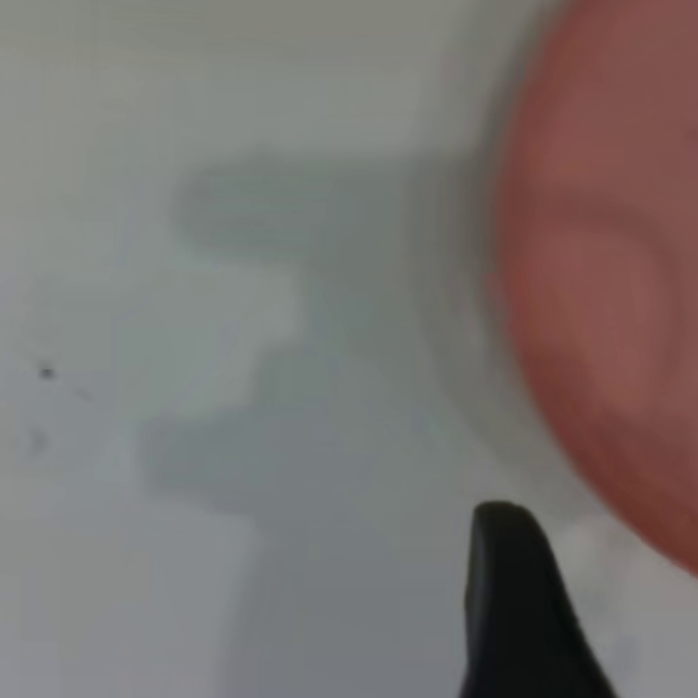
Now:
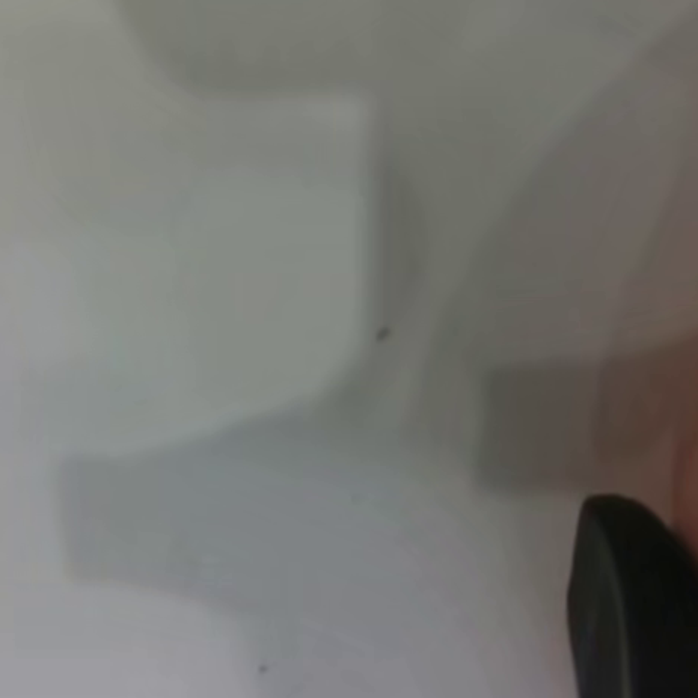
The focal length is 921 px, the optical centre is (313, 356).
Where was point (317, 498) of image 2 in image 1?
[409, 62]
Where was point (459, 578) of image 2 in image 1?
[465, 136]
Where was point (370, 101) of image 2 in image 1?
out of view
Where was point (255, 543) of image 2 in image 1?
[366, 77]
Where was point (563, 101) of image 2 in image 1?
out of view
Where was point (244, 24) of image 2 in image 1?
out of view
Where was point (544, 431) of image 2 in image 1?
[539, 64]
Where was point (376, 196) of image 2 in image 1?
out of view
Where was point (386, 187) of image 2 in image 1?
out of view
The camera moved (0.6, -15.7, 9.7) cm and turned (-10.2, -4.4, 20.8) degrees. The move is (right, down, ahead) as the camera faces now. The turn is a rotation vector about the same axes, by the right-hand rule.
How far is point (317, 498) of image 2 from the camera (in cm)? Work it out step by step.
In image 1: (409, 62)
Lens distortion: small
With the camera's turn undone = (409, 62) rotated by (10.2, 4.4, -20.8) degrees = (338, -161)
Parallax in y = -161 − 498 = -659 px
Pixels from centre = -161 − 356 = -517 px
Depth = (focal length × move down − pixels from centre × move ahead) ÷ parallax = (921 × (-15.7) − (-517) × 9.7) ÷ (-659) = (-14459.7 − (-5014.9)) ÷ (-659) = -9444.8 ÷ (-659) = 14.3 cm
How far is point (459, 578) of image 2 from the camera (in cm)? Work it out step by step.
In image 1: (465, 136)
Lens distortion: small
With the camera's turn undone = (465, 136) rotated by (10.2, 4.4, -20.8) degrees = (423, -105)
Parallax in y = -105 − 578 = -683 px
Pixels from centre = -105 − 356 = -461 px
Depth = (focal length × move down − pixels from centre × move ahead) ÷ parallax = (921 × (-15.7) − (-461) × 9.7) ÷ (-683) = (-14459.7 − (-4471.7)) ÷ (-683) = -9988 ÷ (-683) = 14.6 cm
